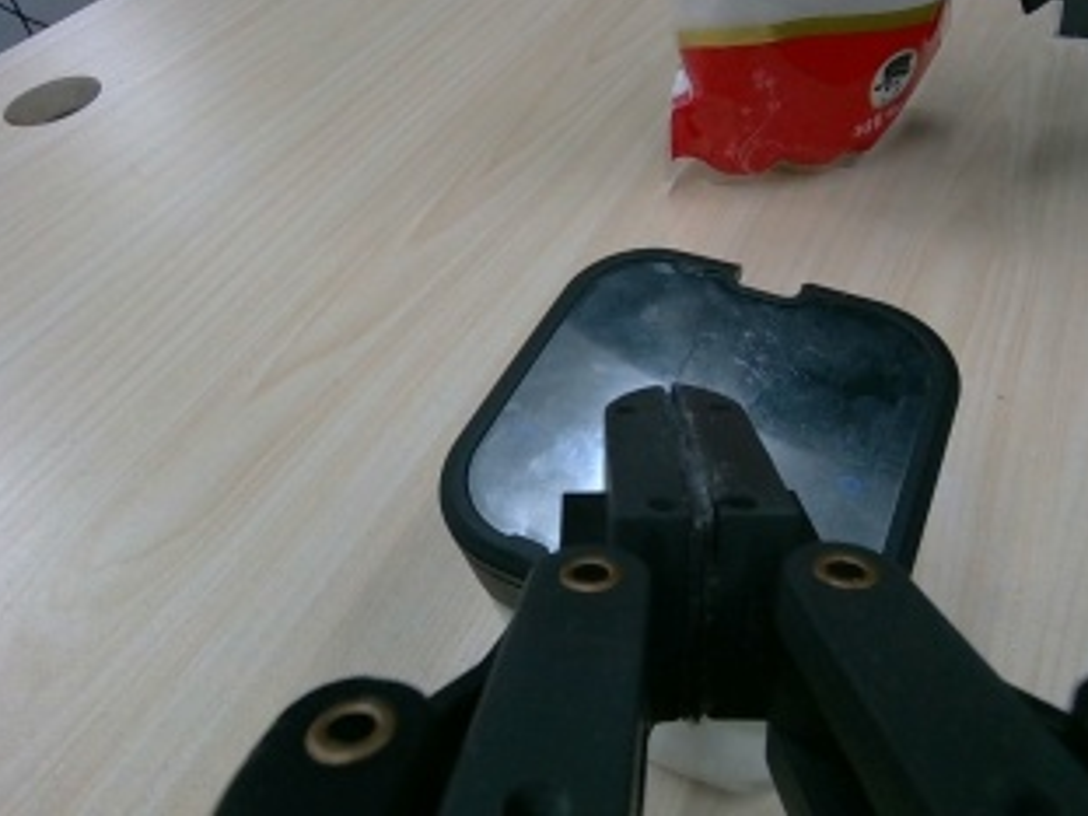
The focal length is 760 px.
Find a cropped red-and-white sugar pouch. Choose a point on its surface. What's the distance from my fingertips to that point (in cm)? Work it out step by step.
Where the fingertips would meet: pixel (673, 446), depth ≈ 11.4 cm
Cropped red-and-white sugar pouch: pixel (806, 47), depth ≈ 25.5 cm
Forward = object depth − fingertip depth = 25.5 − 11.4 = 14.1 cm
Right of the fingertips ≈ 5.7 cm
Down from the fingertips ≈ -12.5 cm
Total distance = √(forward² + right² + down²) = √(14.1² + 5.7² + (-12.5)²) = 19.7 cm
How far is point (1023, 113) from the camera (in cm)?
31.6
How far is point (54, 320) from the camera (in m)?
0.288
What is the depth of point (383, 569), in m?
0.212
